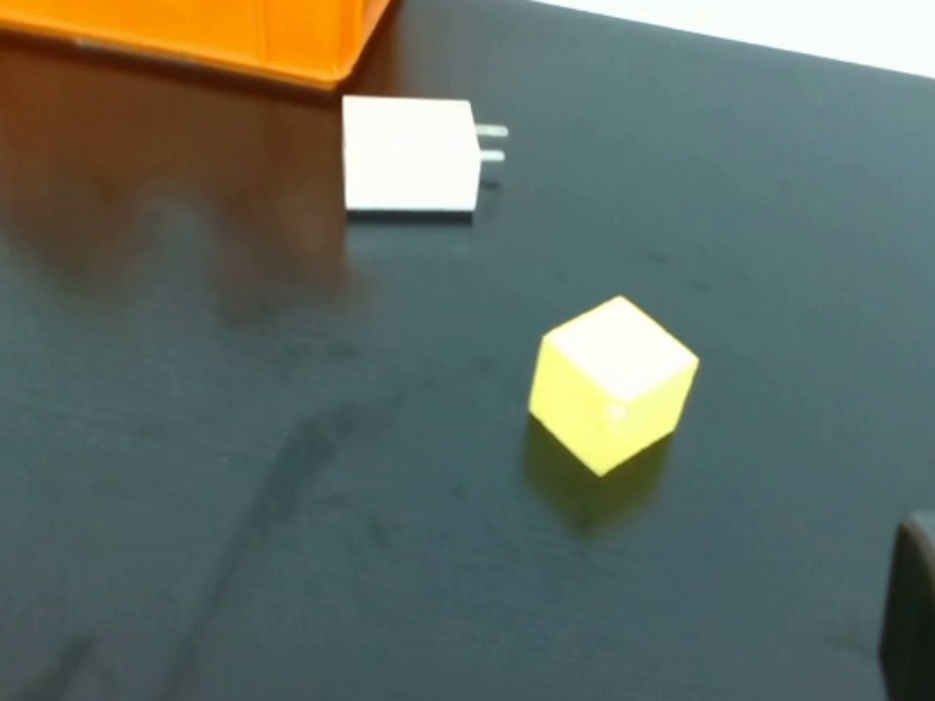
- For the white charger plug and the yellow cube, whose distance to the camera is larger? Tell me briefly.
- Probably the white charger plug.
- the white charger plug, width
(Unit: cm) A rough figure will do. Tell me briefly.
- Somewhere near 5 cm.
